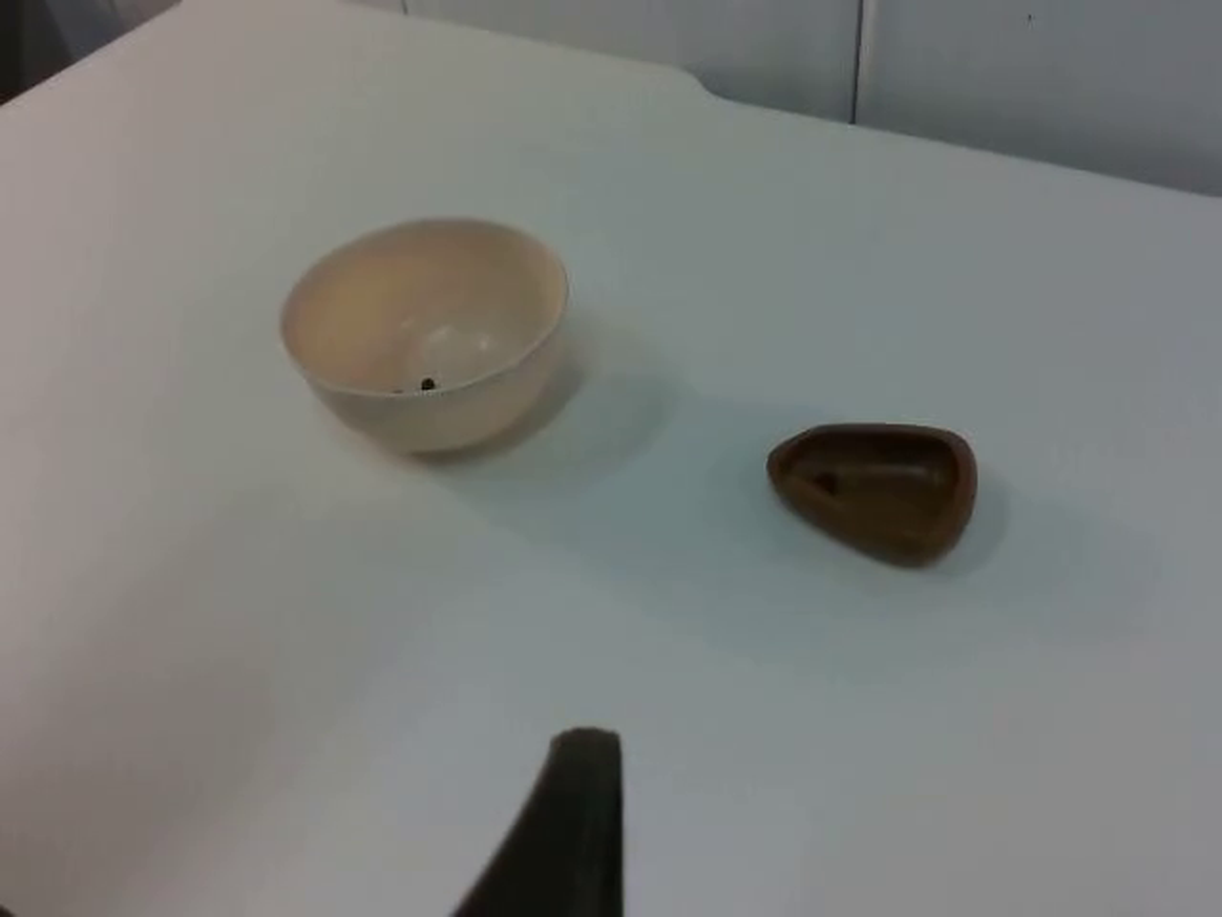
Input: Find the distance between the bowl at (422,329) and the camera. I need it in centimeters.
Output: Looks like 65.5 cm.
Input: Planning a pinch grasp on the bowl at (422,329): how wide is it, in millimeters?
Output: I'd estimate 138 mm.
